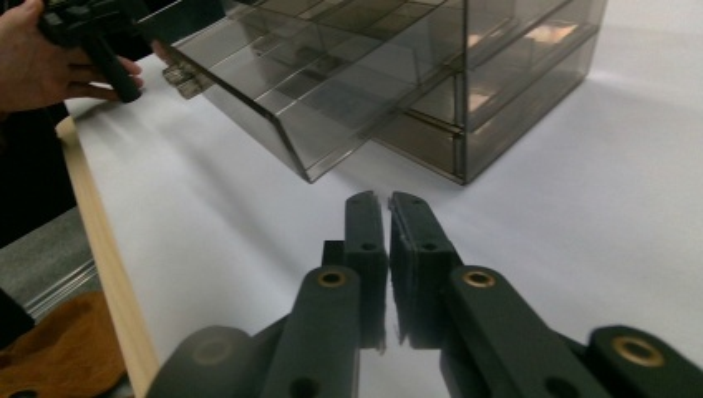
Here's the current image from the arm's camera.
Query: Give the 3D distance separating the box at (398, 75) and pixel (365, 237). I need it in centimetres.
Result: They're about 8.7 centimeters apart.
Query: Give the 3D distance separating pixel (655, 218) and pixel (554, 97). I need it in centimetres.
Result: They're about 9.6 centimeters apart.
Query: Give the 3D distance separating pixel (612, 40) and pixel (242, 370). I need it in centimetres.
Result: They're about 33.5 centimeters apart.
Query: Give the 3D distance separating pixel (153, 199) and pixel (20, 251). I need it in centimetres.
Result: They're about 169.4 centimeters apart.
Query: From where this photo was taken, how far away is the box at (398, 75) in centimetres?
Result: I'd estimate 14.4 centimeters.
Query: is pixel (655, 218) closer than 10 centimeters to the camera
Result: No
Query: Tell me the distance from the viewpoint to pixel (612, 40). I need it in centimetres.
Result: It's about 26.8 centimeters away.
